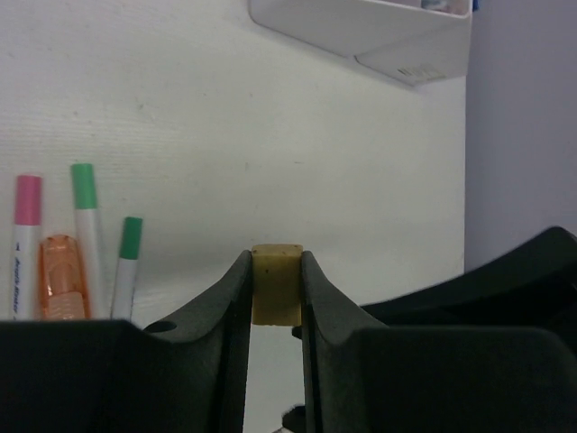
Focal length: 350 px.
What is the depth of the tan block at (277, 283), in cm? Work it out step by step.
Real span ≈ 3.3 cm
Edges: (277, 244), (277, 325)
Span in the image = 325 - 244 = 81 px
Distance from the camera = focal length × real span / span in the image = 350 × 3.3 / 81 = 14.3 cm
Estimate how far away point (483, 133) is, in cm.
63.7
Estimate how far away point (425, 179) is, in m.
0.532
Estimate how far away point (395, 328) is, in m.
0.035
